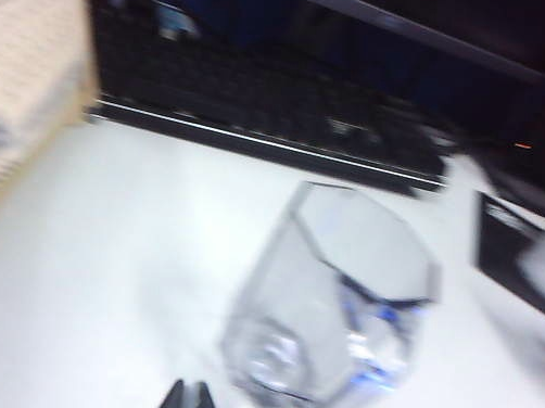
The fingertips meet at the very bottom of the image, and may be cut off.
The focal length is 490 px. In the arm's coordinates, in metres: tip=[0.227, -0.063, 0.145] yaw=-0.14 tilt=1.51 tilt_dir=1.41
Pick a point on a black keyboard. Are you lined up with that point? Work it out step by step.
Black keyboard: at (264, 106)
Going straight down, the gripper lands: below the image
Gap right in the image ≈ 0.064 m
Gap up in the image ≈ 0.377 m
Image right, in the arm's axes = (cos(yaw), sin(yaw)) = (cos(-0.14), sin(-0.14)) = (0.990, -0.140)
Image up, in the arm's axes = (-sin(yaw), cos(yaw)) = (0.140, 0.990)
Move = gap right * image right + gap up * image up = 0.064 * (0.990, -0.140) + 0.377 * (0.140, 0.990) = (0.116, 0.364) m
New position = tip + move = (0.227, -0.063) + (0.116, 0.364) = (0.343, 0.301) m
Distance to move = sqrt(0.116^2 + 0.364^2) = 0.382 m
Lined up (within 0.02 m)? 0.382 >= 0.02, so no
